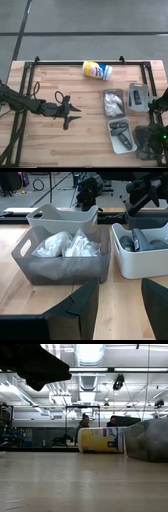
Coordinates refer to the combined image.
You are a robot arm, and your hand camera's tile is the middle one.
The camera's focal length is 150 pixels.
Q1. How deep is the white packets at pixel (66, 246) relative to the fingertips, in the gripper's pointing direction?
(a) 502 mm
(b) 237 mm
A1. (b) 237 mm

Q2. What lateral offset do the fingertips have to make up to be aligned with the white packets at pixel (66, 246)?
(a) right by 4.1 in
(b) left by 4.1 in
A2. (b) left by 4.1 in

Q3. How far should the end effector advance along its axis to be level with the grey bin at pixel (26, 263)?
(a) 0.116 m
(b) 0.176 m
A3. (b) 0.176 m

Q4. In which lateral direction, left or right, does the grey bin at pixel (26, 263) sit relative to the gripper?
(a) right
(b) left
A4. (b) left

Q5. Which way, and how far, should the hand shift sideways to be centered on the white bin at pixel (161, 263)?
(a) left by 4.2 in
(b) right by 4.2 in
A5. (b) right by 4.2 in

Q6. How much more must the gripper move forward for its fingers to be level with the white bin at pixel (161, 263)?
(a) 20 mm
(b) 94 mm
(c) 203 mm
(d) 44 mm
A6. (c) 203 mm

